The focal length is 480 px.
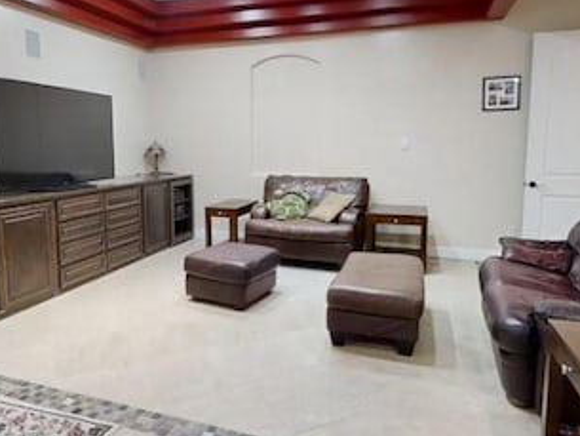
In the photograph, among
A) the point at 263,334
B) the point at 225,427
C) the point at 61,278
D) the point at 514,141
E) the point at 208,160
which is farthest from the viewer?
the point at 208,160

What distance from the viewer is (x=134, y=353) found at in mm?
2998

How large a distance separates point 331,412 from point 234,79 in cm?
445

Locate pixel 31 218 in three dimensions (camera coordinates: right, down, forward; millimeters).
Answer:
(-2015, -8, 3637)

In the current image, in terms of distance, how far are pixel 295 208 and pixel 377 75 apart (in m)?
1.78

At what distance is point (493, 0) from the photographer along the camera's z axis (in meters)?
4.36

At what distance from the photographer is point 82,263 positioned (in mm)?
4263

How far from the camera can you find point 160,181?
17.9 ft

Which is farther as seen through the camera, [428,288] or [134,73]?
[134,73]

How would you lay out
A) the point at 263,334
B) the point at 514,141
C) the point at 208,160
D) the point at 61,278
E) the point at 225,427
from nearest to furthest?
the point at 225,427
the point at 263,334
the point at 61,278
the point at 514,141
the point at 208,160

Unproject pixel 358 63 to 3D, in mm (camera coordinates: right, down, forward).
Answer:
(766, -1779, 5443)

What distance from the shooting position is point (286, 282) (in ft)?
14.7

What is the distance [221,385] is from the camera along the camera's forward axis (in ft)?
8.70

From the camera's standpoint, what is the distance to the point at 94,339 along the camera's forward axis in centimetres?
317

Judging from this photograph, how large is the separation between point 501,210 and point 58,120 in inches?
179

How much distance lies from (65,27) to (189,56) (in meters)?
1.63

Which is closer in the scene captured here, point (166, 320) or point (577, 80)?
point (166, 320)

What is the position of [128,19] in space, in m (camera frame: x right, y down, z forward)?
(-1.87, -2.28, 5.27)

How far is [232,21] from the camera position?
5515mm

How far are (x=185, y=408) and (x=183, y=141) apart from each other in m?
4.36

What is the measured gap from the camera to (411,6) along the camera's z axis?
196 inches

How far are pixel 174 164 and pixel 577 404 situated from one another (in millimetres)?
5177

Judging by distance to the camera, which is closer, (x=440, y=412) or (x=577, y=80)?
(x=440, y=412)
